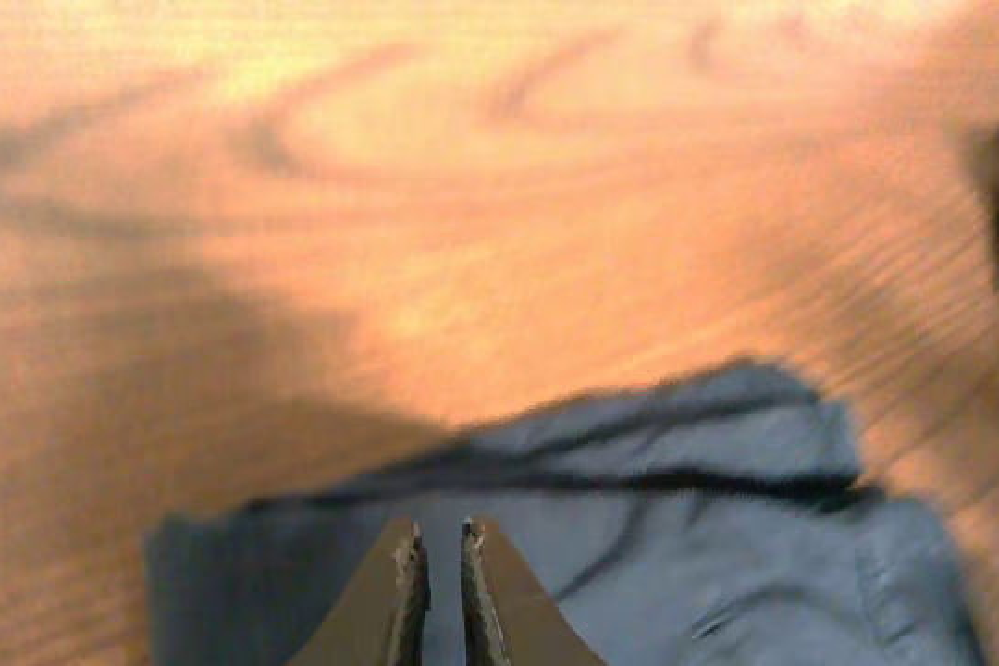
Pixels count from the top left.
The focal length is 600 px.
Query: how much the gripper must go left-right, up-down and front-back for touching the garment seen at (709,548)?
(A) right: 3 in; up: 3 in; forward: 3 in
(B) left: 3 in; up: 3 in; forward: 3 in
(C) left: 3 in; down: 3 in; forward: 3 in
(D) right: 3 in; down: 3 in; forward: 3 in
Result: (D) right: 3 in; down: 3 in; forward: 3 in
